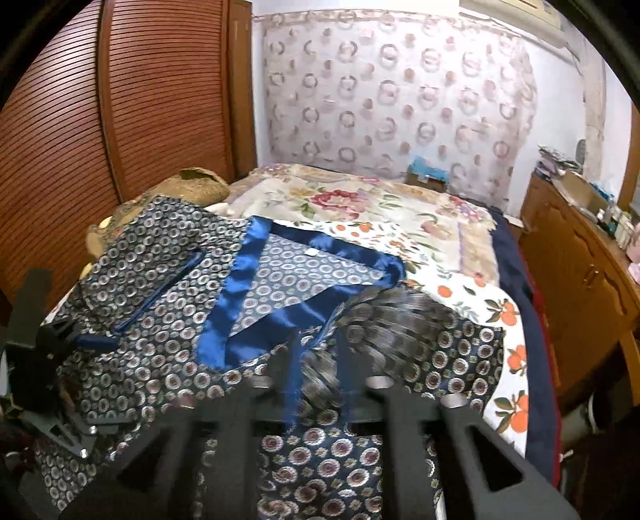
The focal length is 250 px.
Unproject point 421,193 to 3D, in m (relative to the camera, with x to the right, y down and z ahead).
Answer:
(0.523, -0.409, 1.139)

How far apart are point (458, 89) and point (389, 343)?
6.160ft

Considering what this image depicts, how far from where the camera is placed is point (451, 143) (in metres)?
1.43

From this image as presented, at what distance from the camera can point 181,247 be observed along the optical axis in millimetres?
333

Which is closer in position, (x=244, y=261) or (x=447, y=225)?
(x=244, y=261)

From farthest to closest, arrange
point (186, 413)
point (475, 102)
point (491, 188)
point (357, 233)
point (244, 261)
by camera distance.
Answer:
point (491, 188) → point (475, 102) → point (357, 233) → point (244, 261) → point (186, 413)

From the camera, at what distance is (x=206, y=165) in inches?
41.25

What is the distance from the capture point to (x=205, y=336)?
23.7cm

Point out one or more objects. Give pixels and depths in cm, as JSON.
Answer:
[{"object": "bed", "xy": [360, 208], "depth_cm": 100.3}]

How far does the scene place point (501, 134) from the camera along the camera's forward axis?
118.5cm

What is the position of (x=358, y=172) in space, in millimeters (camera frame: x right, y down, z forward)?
(326, -816, 1863)

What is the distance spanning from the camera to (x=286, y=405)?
0.241 feet

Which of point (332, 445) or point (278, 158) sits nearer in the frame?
point (332, 445)

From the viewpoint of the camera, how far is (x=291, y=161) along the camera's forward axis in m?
2.01

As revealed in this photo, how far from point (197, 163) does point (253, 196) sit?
0.34 metres

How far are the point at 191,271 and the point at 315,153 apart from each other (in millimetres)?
1877

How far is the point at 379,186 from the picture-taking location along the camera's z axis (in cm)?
117.7

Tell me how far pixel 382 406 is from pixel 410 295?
201mm
